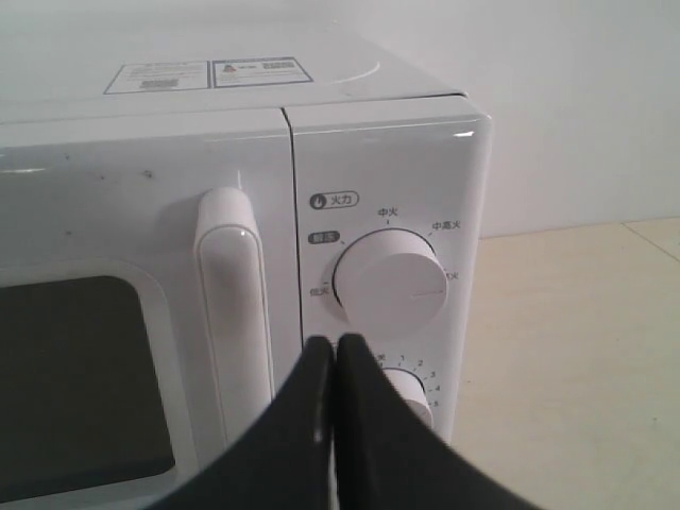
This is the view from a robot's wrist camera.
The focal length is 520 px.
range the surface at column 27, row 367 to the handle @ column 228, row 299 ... 114 mm
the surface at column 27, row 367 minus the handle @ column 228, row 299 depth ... 52 mm
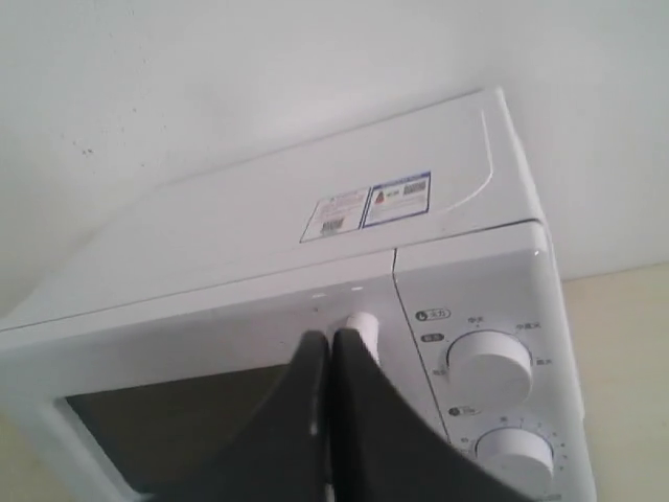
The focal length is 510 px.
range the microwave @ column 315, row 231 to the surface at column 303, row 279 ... 57 mm
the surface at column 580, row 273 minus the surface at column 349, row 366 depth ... 526 mm
